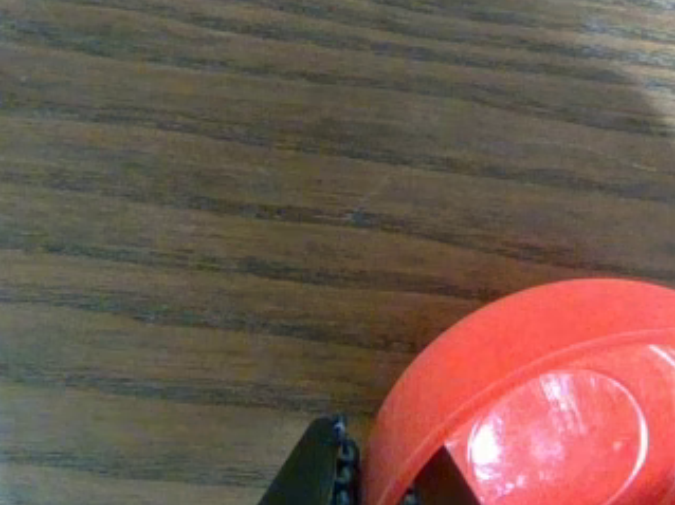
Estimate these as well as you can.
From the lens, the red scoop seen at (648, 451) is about 110 mm away.
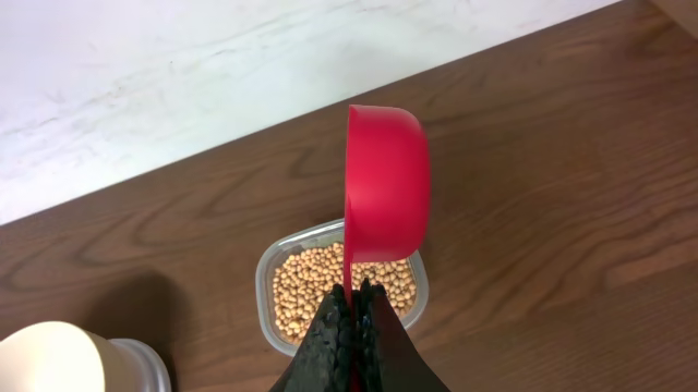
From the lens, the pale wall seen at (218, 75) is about 436 mm away.
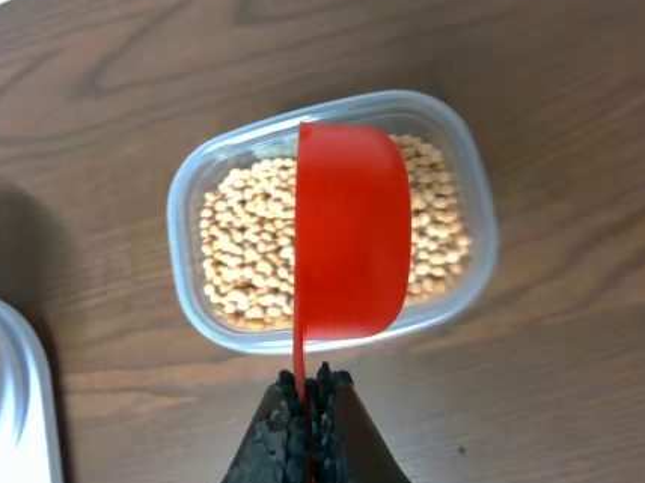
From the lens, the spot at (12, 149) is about 371 mm away.
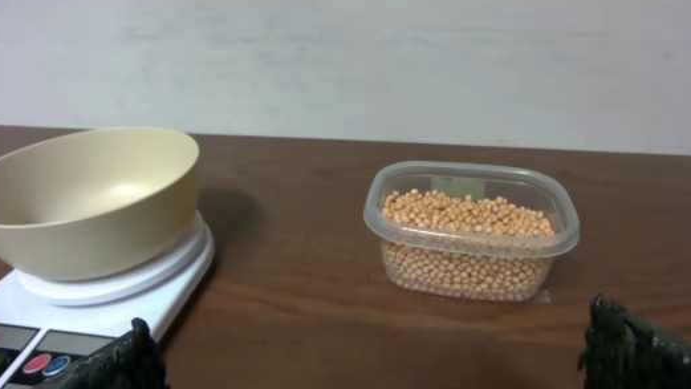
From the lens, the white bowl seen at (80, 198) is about 401 mm away.
